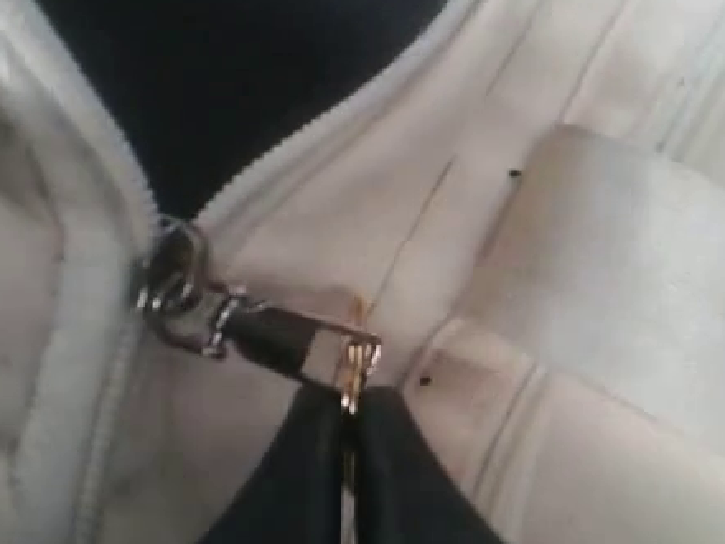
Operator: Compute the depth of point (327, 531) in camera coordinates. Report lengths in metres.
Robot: 0.082 metres
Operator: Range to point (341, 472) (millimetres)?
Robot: 98 millimetres
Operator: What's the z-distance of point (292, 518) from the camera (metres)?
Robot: 0.082 metres
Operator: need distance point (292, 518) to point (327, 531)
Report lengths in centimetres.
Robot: 0.4 centimetres
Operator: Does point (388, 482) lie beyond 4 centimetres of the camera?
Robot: yes
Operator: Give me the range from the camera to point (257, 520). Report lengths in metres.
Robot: 0.082 metres
